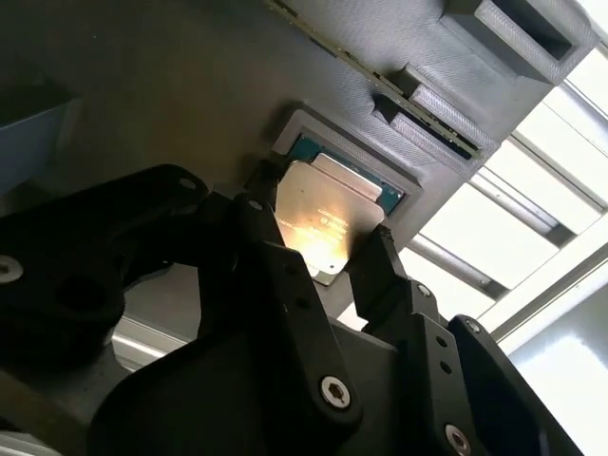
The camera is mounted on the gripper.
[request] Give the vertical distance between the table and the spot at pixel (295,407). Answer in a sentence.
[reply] Its height is 4 inches.
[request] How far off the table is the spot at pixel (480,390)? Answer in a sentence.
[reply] It's 3 inches up.
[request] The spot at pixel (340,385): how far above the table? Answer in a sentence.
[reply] Its height is 4 inches.
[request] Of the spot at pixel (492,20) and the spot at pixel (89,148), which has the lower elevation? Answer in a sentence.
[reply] The spot at pixel (89,148) is lower.
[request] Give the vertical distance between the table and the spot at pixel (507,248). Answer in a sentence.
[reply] It's 0 inches up.
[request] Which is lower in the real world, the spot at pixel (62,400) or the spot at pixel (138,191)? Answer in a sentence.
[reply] It's the spot at pixel (138,191).
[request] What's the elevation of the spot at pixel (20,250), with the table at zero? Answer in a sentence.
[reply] It's 3 inches up.
